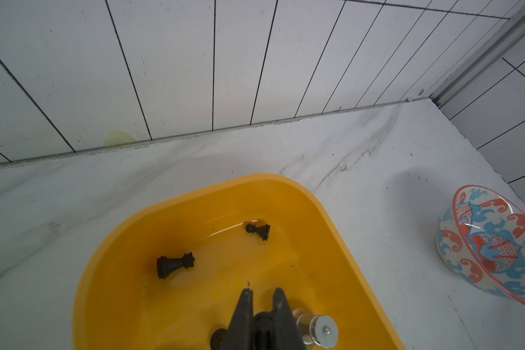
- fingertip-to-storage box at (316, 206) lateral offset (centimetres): 4.6 right
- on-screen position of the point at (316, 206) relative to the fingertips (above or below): above
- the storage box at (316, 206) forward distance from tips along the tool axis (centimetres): 7.4
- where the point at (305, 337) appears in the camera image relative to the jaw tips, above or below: below
